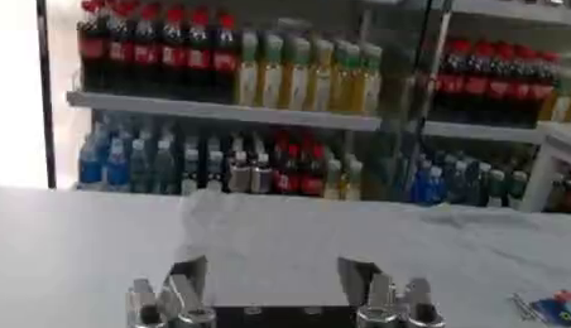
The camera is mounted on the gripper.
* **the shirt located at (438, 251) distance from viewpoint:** 41 cm
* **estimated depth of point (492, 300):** 34 cm
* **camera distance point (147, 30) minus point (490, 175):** -30 cm
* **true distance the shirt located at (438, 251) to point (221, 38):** 89 cm
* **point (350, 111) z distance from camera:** 125 cm
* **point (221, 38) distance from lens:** 112 cm
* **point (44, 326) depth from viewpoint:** 24 cm
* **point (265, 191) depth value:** 126 cm
